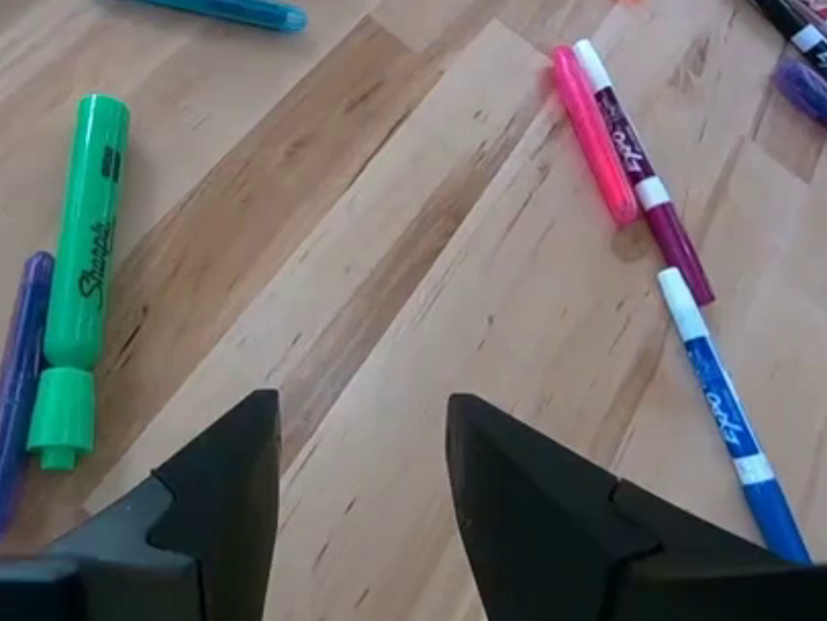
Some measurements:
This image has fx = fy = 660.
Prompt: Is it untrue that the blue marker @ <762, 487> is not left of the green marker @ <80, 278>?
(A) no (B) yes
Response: (A) no

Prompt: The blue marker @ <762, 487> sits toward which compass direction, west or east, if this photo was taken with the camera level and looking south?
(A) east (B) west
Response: (B) west

